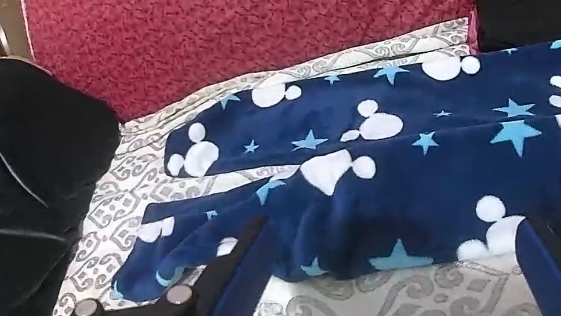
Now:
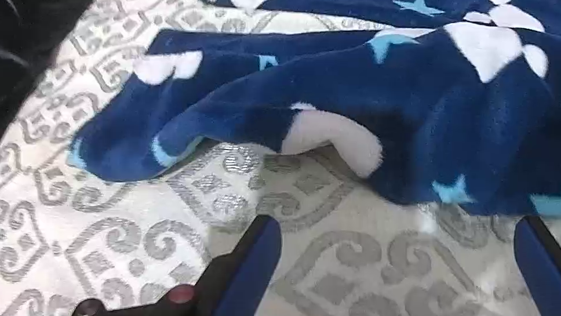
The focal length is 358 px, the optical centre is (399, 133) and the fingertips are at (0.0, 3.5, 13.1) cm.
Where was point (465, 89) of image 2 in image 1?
[316, 205]
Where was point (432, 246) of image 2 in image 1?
[312, 303]
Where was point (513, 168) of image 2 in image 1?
[353, 246]
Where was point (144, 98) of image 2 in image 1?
[147, 250]
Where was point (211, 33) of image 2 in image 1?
[178, 201]
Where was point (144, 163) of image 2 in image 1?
[155, 287]
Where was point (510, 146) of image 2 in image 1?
[348, 233]
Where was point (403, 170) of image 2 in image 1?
[289, 262]
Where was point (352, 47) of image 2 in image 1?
[250, 196]
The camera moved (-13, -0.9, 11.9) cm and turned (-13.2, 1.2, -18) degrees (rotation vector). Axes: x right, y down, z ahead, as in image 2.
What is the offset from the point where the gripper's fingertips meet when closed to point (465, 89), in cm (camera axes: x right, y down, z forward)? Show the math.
Same point in image 1: (316, 205)
Lens distortion: small
Without the rotation = (316, 205) rotated by (13.2, -1.2, 18) degrees = (304, 93)
Disparity in x = 304 - 465 = -161 px
Pixels from centre = 304 - 399 = -95 px
Depth = (focal length × move right - pixels from centre × move ahead) / disparity = (358 × (-13) - (-95) × 11.9) / (-161) = (-4654 - (-1130.5)) / (-161) = -3523.5 / (-161) = 21.9 cm
Right of the camera = (x - centre x) × depth / focal length = (465 - 399) × 21.9 / 358 = 4.0 cm
Down from the camera = (y - centre y) × depth / focal length = (89 - 133) × 21.9 / 358 = -2.7 cm
Offset = (right, down, depth) - fingertips = (4.0, -2.7, 21.9) - (0.0, 3.5, 13.1) = (4.0, -6.2, 8.8) cm
Between the fingers? no
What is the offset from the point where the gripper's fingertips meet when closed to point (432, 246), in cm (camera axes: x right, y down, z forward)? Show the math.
Same point in image 1: (312, 303)
Lens distortion: too large to triangulate
Depth by eye ≈ 18.1 cm
Right of the camera ≈ 1.8 cm
Down from the camera ≈ 5.9 cm
Offset = (right, down, depth) - fingertips = (1.8, 5.9, 18.1) - (0.0, 3.5, 13.1) = (1.8, 2.4, 5.0) cm
Between the fingers? no
